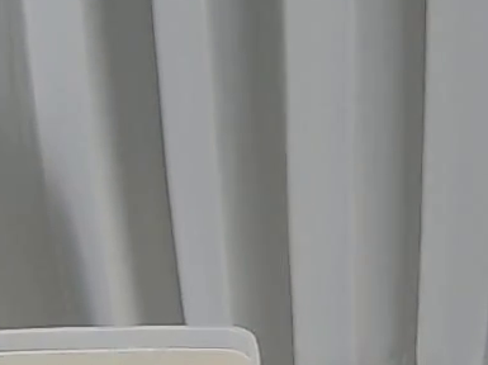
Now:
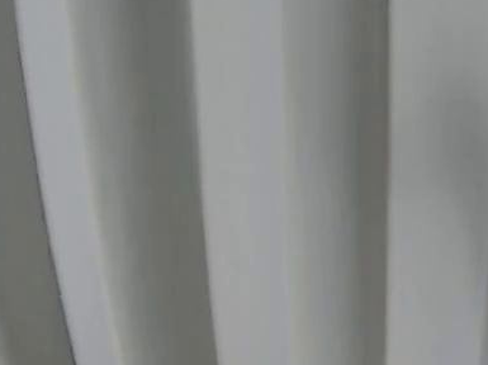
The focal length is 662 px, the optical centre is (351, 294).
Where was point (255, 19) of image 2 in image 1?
[335, 17]
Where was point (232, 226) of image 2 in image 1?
[311, 168]
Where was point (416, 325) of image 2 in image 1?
[445, 246]
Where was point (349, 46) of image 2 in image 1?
[400, 37]
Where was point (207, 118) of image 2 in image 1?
[295, 88]
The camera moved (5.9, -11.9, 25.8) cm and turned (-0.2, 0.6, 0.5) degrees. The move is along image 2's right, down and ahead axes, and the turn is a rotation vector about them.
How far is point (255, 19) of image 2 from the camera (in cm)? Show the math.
In image 1: (335, 17)
Lens distortion: too large to triangulate
Estimated depth ~ 61.8 cm
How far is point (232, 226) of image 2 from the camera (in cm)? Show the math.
In image 1: (311, 168)
Lens distortion: small
With the camera's turn undone = (311, 168) rotated by (0.2, -0.6, -0.5) degrees = (303, 166)
Shift in x = 303 - 232 = 71 px
Pixels from centre = 303 - 351 = -48 px
Depth = (focal length * move right - pixels from centre * move ahead) / shift = (662 * 5.9 - (-48) * 25.8) / 71 = (3905.8 - (-1238.4)) / 71 = 5144.2 / 71 = 72.5 cm
